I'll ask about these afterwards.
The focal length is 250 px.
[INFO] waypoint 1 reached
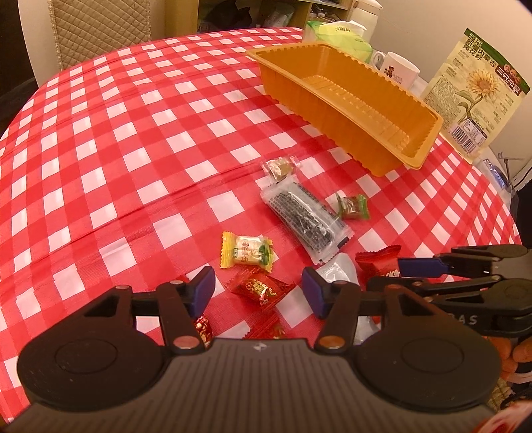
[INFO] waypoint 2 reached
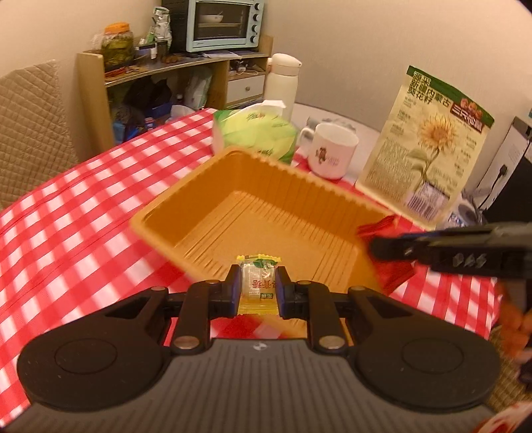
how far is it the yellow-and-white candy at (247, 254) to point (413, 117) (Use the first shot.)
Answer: ~14.4 inches
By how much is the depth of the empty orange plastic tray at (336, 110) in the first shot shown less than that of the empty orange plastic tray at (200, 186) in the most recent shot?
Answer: 2.7 inches
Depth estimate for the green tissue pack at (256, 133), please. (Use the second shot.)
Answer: ~15.8 inches
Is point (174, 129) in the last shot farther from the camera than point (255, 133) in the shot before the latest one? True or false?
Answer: True
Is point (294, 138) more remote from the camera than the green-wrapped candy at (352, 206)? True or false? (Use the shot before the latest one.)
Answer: True
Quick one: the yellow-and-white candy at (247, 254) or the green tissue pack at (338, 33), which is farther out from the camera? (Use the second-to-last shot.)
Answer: The green tissue pack
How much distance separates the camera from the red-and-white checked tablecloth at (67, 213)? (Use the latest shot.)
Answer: ~12.5 inches
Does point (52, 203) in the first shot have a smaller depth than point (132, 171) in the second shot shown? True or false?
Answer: True
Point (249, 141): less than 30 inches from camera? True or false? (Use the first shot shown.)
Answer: True
